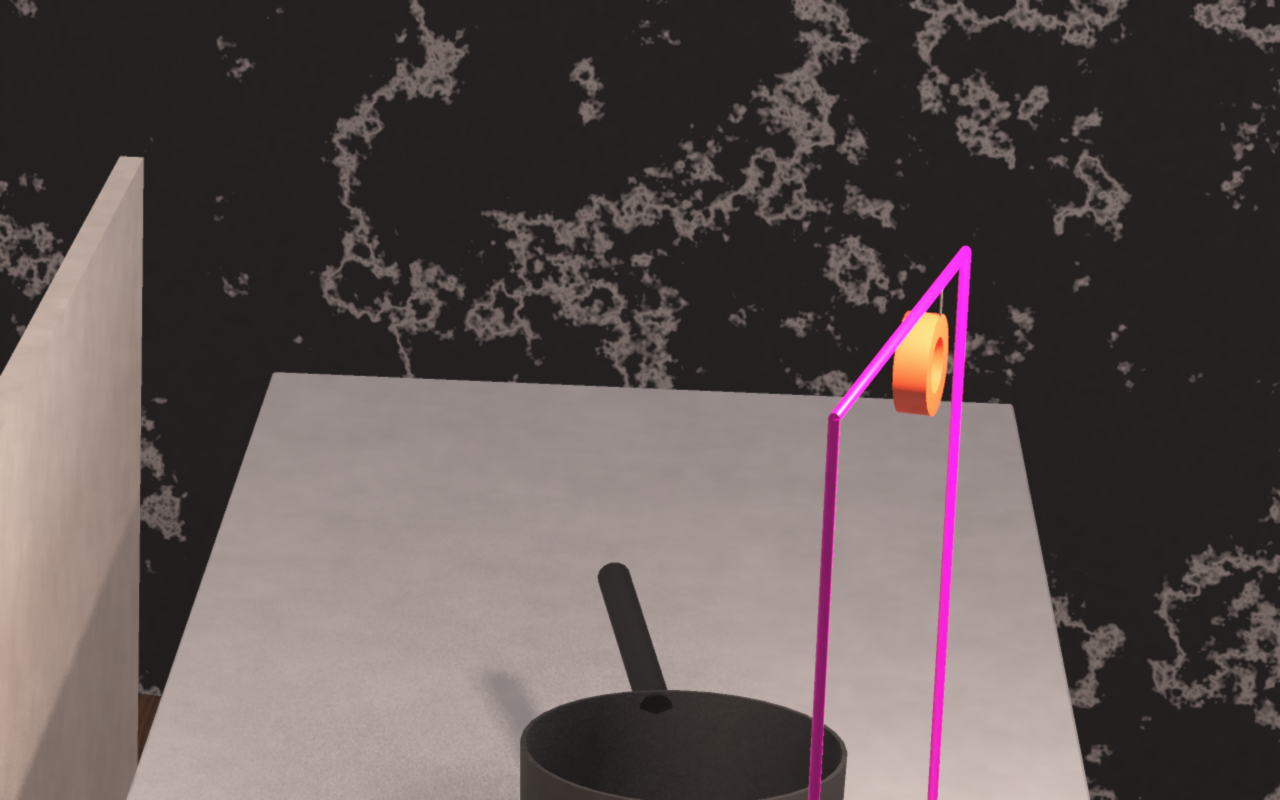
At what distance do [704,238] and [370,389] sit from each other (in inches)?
60.65

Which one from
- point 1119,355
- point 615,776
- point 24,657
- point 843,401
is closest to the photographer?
point 843,401

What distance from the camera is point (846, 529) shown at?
145.67 inches

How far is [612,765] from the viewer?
2990mm

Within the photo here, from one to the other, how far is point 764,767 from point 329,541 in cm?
72.1

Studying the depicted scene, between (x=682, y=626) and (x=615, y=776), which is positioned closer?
(x=615, y=776)

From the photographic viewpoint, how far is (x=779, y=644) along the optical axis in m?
3.43

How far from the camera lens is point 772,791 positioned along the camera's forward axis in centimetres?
298.4

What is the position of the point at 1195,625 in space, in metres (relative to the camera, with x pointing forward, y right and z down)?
(5.503, 0.645, 0.262)

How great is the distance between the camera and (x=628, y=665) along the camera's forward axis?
3028 mm

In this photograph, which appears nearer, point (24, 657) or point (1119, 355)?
point (24, 657)

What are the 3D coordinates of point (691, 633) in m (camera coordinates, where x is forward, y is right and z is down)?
(3.448, 0.037, 0.170)

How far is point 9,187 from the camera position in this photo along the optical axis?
5.71 meters

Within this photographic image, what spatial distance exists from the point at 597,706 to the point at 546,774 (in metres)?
0.14

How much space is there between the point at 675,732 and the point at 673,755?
0.050 ft

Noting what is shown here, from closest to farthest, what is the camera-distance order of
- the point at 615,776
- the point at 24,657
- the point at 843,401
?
the point at 843,401, the point at 615,776, the point at 24,657

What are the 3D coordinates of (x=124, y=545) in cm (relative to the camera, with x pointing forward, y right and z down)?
(400.5, -43.5, 12.3)

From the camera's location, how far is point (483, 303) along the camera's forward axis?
220.77 inches

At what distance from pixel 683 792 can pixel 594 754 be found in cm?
6.6

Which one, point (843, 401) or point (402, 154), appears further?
point (402, 154)

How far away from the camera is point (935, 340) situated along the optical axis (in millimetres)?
2627

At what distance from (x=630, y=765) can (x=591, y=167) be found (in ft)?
8.48

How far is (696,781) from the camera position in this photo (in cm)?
300.3
